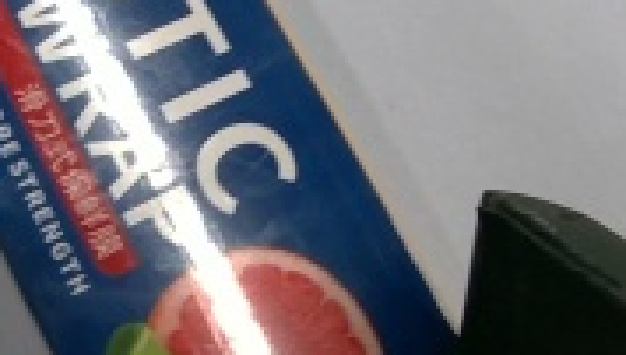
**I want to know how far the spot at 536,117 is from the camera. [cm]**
17.9 centimeters.

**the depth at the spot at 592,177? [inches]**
Its depth is about 7.1 inches.

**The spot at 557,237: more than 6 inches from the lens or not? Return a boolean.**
false

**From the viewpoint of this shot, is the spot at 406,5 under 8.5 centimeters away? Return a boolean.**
false

